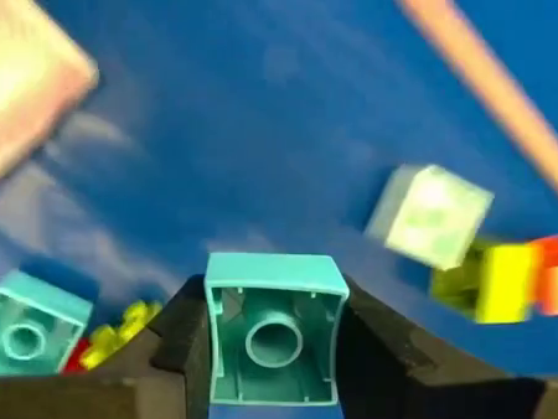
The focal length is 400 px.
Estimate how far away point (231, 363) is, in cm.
9.6
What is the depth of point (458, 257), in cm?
16.4
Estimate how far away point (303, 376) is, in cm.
9.5
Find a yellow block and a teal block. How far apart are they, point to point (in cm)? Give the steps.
Yellow block: at (509, 259), depth ~ 15.1 cm
Teal block: at (264, 342), depth ~ 9.5 cm
Gap across the image ~ 9.9 cm
Depth gap = 15.1 - 9.5 = 5.6 cm
Distance = sqrt(gap across the image**2 + depth gap**2) = sqrt(9.9**2 + 5.6**2) = 11.4 cm
